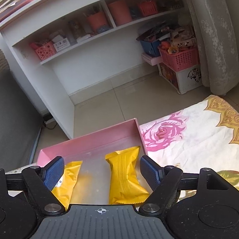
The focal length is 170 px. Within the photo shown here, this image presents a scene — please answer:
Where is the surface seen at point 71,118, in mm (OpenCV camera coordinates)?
(-315, -5, 1081)

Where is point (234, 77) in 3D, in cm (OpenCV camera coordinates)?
(60.3, -21.5, 70.2)

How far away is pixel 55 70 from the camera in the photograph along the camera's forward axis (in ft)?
3.538

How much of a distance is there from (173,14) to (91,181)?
1036 millimetres

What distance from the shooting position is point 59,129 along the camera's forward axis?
42.85 inches

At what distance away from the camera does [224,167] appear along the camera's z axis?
0.247m

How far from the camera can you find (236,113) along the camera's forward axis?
323 millimetres

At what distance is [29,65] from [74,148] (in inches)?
22.66

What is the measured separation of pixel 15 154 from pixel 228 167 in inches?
34.81

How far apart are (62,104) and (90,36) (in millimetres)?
449

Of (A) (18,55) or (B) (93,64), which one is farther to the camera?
(B) (93,64)

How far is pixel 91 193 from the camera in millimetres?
303

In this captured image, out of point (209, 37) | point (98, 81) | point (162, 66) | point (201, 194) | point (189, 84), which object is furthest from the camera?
point (98, 81)

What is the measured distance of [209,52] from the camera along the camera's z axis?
63.2 centimetres

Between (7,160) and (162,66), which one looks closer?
(7,160)

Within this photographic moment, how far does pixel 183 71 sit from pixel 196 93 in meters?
0.155

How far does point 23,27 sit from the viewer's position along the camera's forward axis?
1.768 ft

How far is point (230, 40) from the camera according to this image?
0.610m

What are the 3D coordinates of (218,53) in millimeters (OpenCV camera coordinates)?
(455, -290, 616)

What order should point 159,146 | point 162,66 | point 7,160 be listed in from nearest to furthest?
point 159,146 < point 7,160 < point 162,66

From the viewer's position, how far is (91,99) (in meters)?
1.253

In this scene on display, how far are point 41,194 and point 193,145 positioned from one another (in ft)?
1.010

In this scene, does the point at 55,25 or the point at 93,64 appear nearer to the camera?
the point at 55,25
